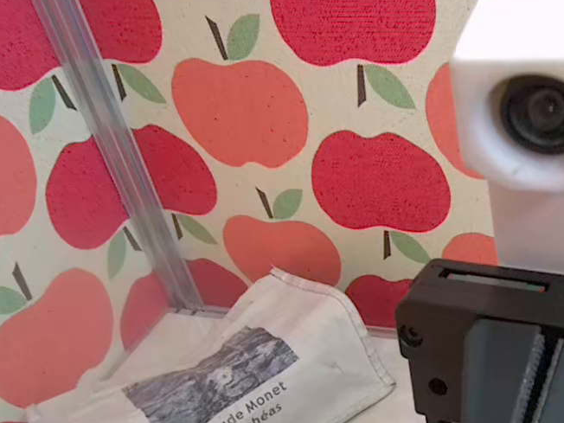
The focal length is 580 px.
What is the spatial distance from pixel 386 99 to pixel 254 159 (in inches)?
8.32

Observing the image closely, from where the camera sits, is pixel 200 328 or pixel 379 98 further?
pixel 200 328

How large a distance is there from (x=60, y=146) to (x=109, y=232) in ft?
0.406

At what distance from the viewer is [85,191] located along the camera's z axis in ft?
2.920

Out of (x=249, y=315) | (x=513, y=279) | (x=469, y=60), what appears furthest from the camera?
(x=249, y=315)

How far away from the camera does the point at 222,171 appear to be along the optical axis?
86.7cm

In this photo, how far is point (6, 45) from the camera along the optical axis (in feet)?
2.652

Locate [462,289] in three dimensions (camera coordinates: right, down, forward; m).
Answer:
(0.051, 0.020, 0.159)

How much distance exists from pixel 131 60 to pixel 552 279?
2.503 feet

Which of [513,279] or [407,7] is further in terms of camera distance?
[407,7]

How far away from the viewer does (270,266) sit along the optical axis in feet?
3.005

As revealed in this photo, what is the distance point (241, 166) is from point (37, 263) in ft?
0.892

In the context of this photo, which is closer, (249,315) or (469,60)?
(469,60)

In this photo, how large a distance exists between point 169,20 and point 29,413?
1.506ft

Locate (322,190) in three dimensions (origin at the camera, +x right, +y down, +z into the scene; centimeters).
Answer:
(5.8, -2.3, 80.0)

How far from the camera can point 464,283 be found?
161 mm

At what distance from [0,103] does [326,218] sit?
0.384 metres

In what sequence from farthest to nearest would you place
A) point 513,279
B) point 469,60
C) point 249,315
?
point 249,315, point 513,279, point 469,60

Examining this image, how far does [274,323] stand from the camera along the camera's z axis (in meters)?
0.742

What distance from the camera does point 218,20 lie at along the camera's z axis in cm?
75.7

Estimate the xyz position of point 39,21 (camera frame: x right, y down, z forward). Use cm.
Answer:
(-26.8, -20.0, 84.1)

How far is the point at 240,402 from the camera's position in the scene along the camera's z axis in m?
0.642

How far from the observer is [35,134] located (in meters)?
0.836
